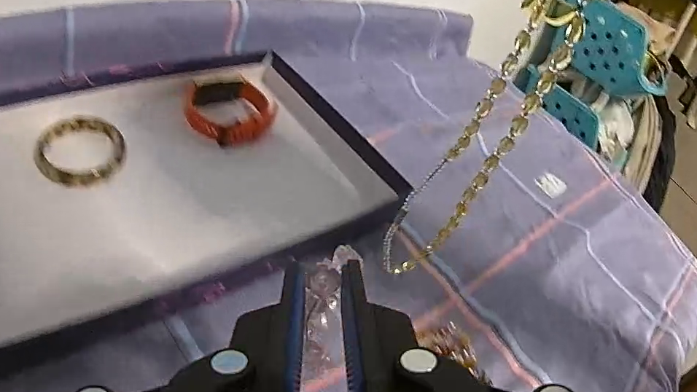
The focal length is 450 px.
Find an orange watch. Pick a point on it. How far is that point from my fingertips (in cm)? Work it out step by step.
Where the fingertips would meet: pixel (318, 278), depth ≈ 13.1 cm
Orange watch: pixel (205, 93), depth ≈ 34.8 cm
Ahead = object depth - fingertip depth = 34.8 - 13.1 = 21.7 cm
Right of the fingertips ≈ -9.1 cm
Down from the fingertips ≈ -9.0 cm
Distance = sqrt(ahead^2 + right^2 + down^2) = sqrt(21.7^2 + (-9.1)^2 + (-9.0)^2) = 25.2 cm
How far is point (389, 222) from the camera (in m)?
0.32
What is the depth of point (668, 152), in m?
1.07
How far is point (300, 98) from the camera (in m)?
0.38
